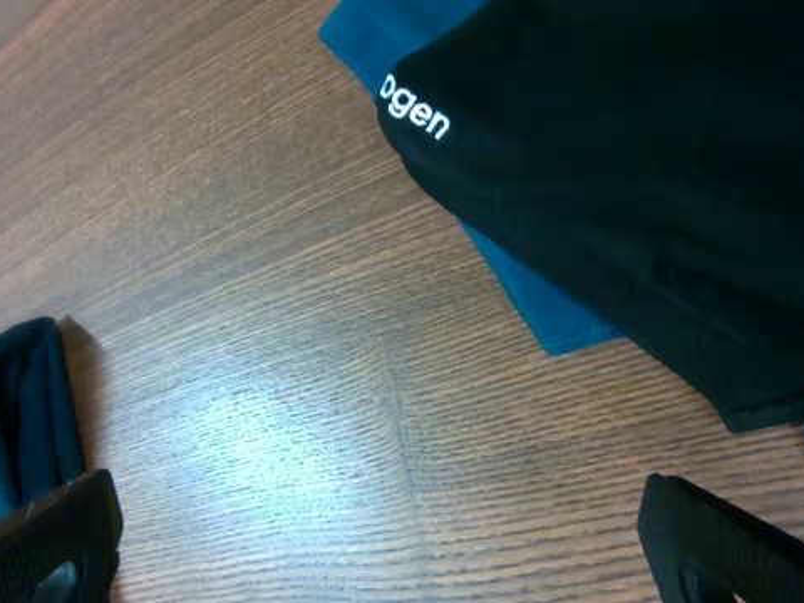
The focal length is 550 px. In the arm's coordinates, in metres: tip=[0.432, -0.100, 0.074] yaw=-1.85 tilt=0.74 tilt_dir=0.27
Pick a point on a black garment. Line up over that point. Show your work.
Black garment: at (699, 168)
Spot straight below the gripper: (507, 457)
Offset right in the picture: about 0.057 m
Offset up in the picture: about 0.076 m
Picture right, in the arm's axes = (cos(yaw), sin(yaw)) = (cos(-1.85), sin(-1.85)) = (-0.276, -0.961)
Picture up, in the arm's axes = (-sin(yaw), cos(yaw)) = (0.961, -0.276)
Move = offset right * picture right + offset up * picture up = 0.057 * (-0.276, -0.961) + 0.076 * (0.961, -0.276) = (0.057, -0.076) m
New position = tip + move = (0.432, -0.100) + (0.057, -0.076) = (0.489, -0.176) m
Distance to move = sqrt(0.057^2 + (-0.076)^2) = 0.095 m
Lined up before the move (within 0.02 m)? 0.095 >= 0.02, so no
